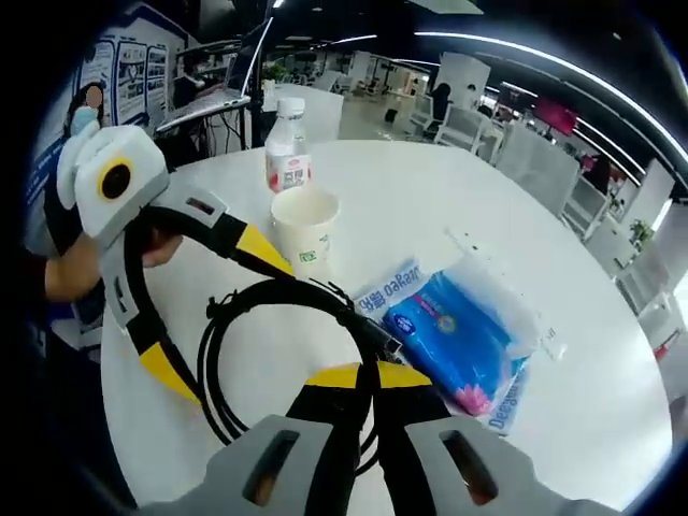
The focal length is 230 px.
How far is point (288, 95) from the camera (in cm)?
147.6
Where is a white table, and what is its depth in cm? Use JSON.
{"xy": [452, 203], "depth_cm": 44.9}
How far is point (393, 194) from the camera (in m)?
0.430
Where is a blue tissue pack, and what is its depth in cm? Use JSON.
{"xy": [456, 339], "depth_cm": 18.0}
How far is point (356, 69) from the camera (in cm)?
381.1
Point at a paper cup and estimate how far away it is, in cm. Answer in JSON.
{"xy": [305, 228], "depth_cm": 20.1}
